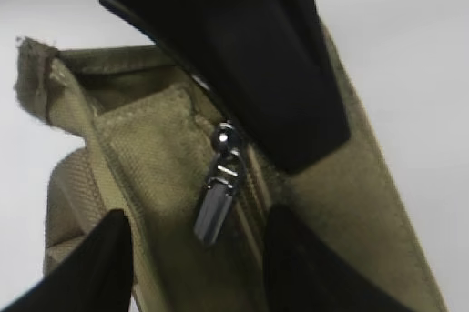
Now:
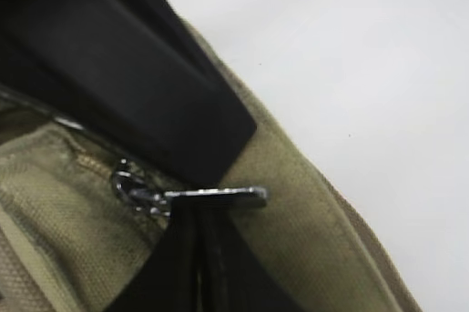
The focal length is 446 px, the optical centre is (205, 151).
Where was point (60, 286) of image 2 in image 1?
[142, 241]
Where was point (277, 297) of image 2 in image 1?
on the gripper
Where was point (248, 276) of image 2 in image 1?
on the gripper
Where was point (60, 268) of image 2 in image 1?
[145, 226]
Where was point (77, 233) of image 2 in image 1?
[166, 199]
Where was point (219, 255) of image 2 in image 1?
on the gripper
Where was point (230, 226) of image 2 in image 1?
on the gripper
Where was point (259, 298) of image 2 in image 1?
on the gripper
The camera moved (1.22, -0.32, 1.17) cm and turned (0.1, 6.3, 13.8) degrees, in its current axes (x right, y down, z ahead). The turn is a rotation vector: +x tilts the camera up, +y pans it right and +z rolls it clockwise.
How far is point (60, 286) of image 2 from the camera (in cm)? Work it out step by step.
In image 1: (142, 241)
Lens distortion: small
Without the rotation = (142, 241) rotated by (-0.1, -6.3, -13.8) degrees = (116, 262)
Parallax in x = 116 - 60 = 56 px
Pixels from centre = 116 - 205 = -89 px
Depth = (focal length · move right - pixels from centre · move ahead) / parallax = (446 · 1.22 - (-89) · 1.17) / 56 = (544.12 - (-104.13)) / 56 = 648.25 / 56 = 11.6 cm
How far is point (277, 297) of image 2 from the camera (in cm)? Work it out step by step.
In image 1: it moves with the camera, so can't triangulate
Depth ≈ 7.7 cm
